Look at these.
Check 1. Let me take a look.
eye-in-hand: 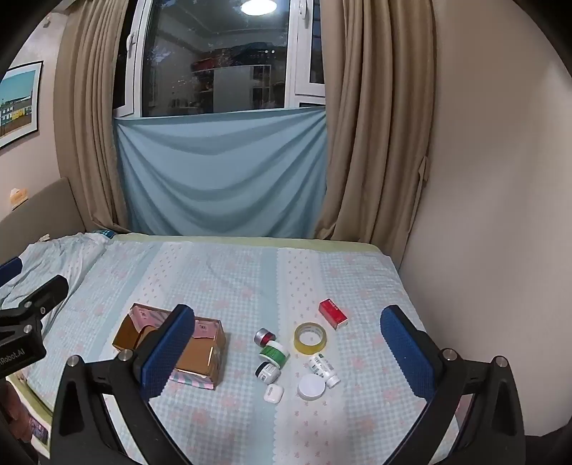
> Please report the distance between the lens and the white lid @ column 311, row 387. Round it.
49 centimetres
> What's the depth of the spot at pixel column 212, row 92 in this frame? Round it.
97 centimetres
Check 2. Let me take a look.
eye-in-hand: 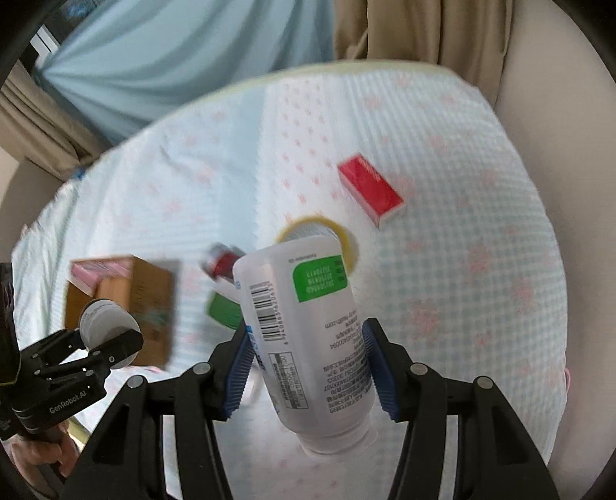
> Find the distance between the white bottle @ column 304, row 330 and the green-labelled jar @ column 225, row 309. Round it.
23 centimetres
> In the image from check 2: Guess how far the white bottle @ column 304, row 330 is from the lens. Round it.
8 centimetres
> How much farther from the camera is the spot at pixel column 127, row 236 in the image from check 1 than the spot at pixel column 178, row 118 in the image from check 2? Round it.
51 centimetres
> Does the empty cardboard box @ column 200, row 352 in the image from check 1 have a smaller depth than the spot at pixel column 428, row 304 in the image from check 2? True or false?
false
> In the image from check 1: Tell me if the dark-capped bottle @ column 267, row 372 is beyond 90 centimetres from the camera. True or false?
false
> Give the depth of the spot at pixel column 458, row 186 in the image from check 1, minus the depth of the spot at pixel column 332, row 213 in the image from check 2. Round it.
38 centimetres
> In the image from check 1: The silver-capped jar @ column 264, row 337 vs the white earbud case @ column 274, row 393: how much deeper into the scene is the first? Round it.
12 centimetres
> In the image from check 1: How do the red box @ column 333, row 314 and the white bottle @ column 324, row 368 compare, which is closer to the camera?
the white bottle
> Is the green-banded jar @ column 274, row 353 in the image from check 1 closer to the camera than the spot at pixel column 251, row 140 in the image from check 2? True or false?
false
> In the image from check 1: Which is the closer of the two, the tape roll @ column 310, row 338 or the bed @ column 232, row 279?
the tape roll
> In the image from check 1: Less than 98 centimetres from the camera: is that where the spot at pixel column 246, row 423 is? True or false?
true
